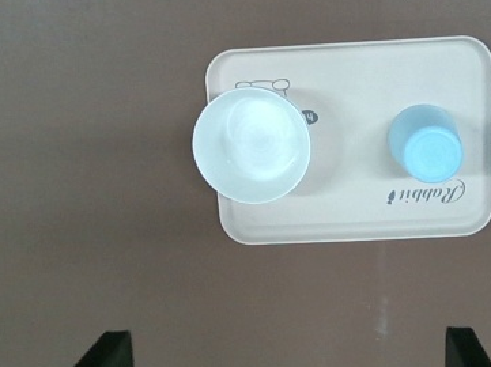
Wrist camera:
Would tapping the light blue cup at 425,146 from the left move it closer to the middle of the image? Answer in JSON.
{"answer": "no"}
Would lifting the tray at 350,89 straight up in the picture leave it on the right side of the image? Answer in JSON.
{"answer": "yes"}
